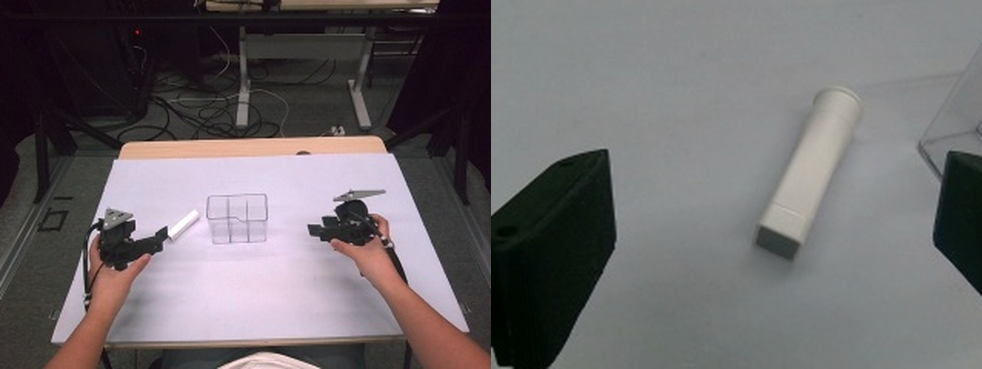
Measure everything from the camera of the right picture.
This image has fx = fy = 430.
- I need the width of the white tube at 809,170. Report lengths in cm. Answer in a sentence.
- A grasp on the white tube at 809,170 requires a jaw opening of about 1.9 cm.
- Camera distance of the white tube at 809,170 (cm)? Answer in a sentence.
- From the viewpoint of this photo, the white tube at 809,170 is 18.6 cm away.
